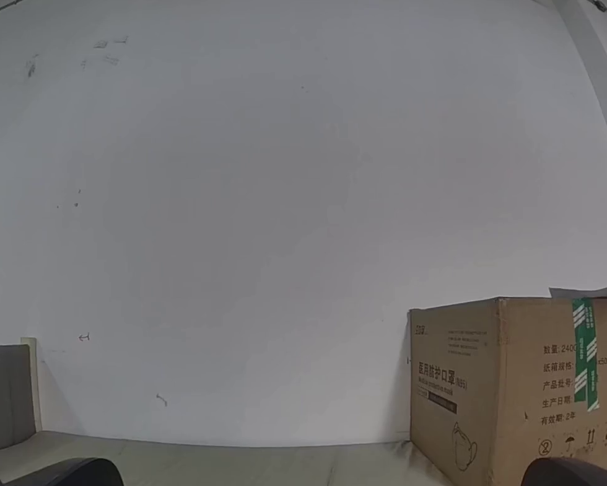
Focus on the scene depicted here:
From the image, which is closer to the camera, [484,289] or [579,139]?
[484,289]

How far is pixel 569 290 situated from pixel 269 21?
5.646 ft

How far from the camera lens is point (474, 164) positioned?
1438 mm

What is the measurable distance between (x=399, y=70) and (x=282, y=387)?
1486 mm

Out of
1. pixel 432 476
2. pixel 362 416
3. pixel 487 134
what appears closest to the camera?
pixel 432 476

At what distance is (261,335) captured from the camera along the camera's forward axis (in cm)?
121.5

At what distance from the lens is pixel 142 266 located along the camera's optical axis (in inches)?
49.31

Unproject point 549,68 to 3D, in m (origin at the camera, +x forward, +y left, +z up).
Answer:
(1.678, -1.477, 1.149)

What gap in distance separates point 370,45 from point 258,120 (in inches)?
27.70

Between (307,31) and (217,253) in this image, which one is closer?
(217,253)

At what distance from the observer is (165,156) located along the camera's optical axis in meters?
1.37

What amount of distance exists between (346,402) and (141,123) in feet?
4.68

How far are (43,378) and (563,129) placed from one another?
2815 mm

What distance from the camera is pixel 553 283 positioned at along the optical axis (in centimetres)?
133.6

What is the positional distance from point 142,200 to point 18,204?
67.7 cm

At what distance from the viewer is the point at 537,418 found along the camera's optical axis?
599mm

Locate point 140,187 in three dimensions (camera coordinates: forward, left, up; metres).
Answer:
(1.329, 0.654, 0.239)

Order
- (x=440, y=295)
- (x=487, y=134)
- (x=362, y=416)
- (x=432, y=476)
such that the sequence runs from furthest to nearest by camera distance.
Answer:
(x=487, y=134) > (x=440, y=295) > (x=362, y=416) > (x=432, y=476)

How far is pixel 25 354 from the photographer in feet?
3.49

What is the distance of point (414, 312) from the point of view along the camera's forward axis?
1.21 metres

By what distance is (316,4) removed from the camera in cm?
162.6

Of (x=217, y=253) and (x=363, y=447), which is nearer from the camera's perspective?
(x=363, y=447)

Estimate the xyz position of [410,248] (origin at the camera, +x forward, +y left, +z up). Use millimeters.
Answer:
(1323, -413, -14)
